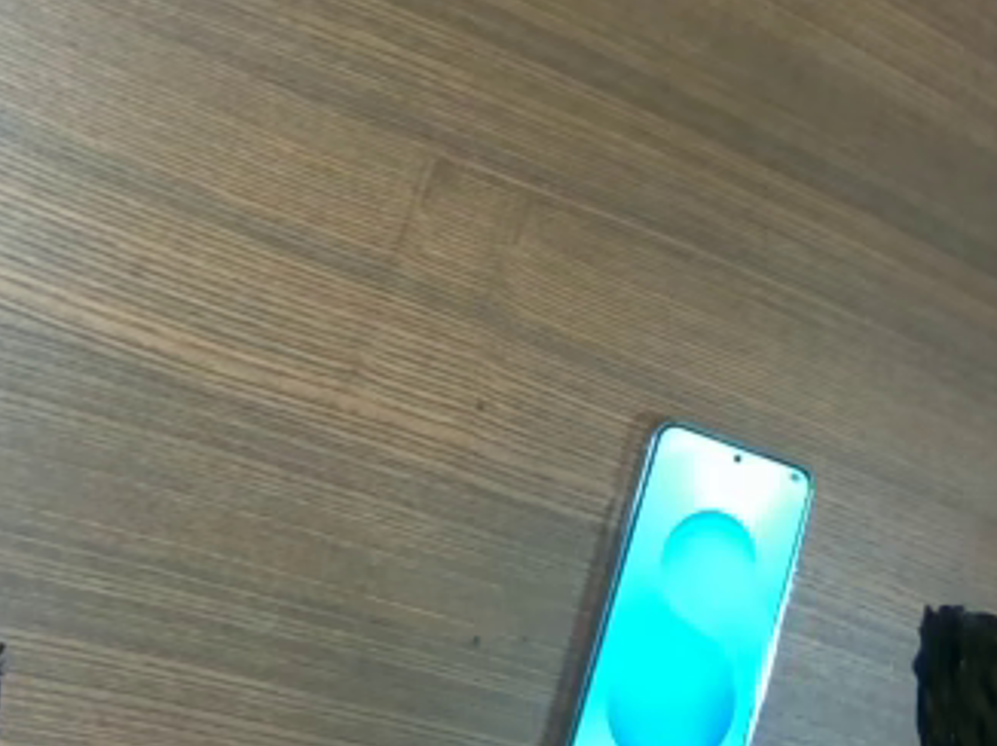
if the hand moves 10 cm straight ahead, does it still fall short of the phone at 689,637
Return a boolean.
true
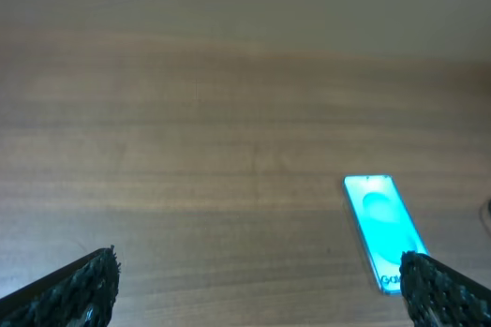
if the hand moves 50 cm straight ahead, does it still fall short of the phone at 384,223
Return a boolean.
false
